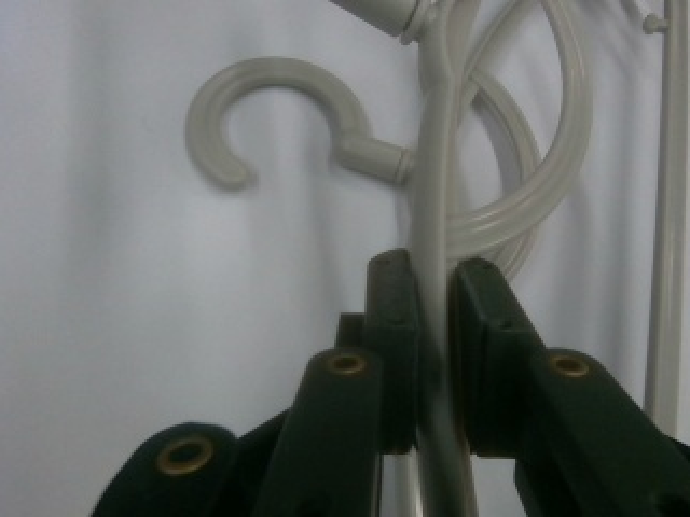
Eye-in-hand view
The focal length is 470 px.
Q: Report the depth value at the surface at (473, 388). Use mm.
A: 77 mm.
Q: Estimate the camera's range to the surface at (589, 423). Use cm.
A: 5 cm.
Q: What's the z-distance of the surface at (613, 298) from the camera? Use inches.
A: 7 in.
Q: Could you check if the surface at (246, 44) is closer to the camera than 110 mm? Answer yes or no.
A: No.
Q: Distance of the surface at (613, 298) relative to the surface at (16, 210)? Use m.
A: 0.21 m.
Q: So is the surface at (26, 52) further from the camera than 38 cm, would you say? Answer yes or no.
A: No.
